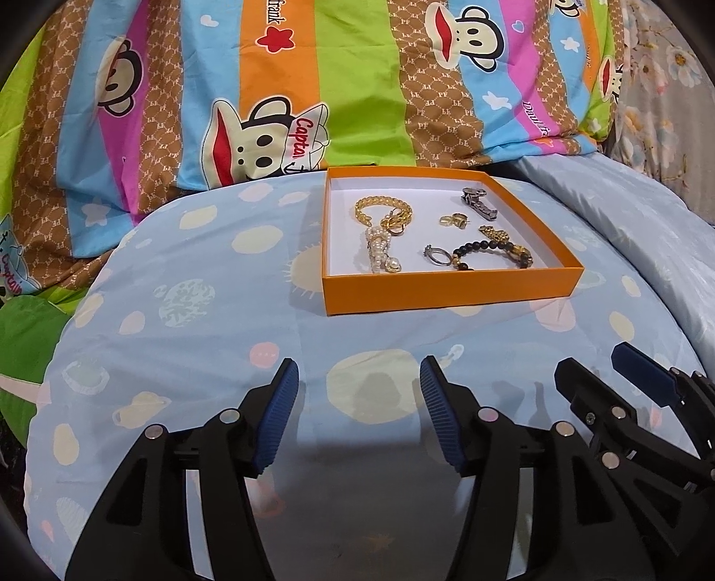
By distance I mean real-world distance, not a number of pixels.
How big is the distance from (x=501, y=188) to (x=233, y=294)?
1.007ft

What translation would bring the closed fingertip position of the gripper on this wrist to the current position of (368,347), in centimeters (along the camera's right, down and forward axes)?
(0.6, -0.1, 2.9)

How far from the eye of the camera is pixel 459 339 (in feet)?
0.528

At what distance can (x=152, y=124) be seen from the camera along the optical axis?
340mm

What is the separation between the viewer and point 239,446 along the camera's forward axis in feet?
0.214

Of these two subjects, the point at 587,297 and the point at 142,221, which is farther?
the point at 142,221

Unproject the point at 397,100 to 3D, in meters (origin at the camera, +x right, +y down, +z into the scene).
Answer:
(0.068, -0.324, 0.385)

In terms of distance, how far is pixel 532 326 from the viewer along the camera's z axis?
0.165 meters

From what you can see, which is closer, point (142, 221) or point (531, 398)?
point (531, 398)

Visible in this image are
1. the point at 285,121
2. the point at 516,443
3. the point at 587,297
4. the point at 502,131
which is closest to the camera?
the point at 516,443

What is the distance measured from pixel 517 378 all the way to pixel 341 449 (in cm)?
10.8

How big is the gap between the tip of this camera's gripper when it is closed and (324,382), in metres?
0.026

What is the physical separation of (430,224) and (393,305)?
0.419ft

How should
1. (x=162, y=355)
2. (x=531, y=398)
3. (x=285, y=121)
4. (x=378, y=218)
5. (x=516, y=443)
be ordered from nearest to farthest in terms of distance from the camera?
(x=516, y=443) → (x=531, y=398) → (x=162, y=355) → (x=378, y=218) → (x=285, y=121)

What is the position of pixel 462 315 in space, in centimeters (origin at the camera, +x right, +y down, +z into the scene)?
(7.1, 1.7, 17.5)

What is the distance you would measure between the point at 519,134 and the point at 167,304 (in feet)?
2.021

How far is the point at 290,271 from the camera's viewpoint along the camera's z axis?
8.28 inches

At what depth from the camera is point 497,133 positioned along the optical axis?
1.323 ft

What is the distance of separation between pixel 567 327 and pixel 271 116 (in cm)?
46.4

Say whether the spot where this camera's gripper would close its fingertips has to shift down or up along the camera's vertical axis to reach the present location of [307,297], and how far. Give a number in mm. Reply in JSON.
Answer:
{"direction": "up", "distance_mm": 30}

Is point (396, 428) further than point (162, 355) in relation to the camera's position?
No

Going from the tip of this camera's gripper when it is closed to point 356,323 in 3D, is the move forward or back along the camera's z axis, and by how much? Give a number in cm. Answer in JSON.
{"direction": "forward", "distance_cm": 4.2}

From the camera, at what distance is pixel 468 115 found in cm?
40.8

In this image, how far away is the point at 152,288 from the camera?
0.644 feet

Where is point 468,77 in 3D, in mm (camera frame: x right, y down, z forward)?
(226, -430, 398)

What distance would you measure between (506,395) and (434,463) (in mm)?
58

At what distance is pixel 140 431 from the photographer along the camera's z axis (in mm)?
109
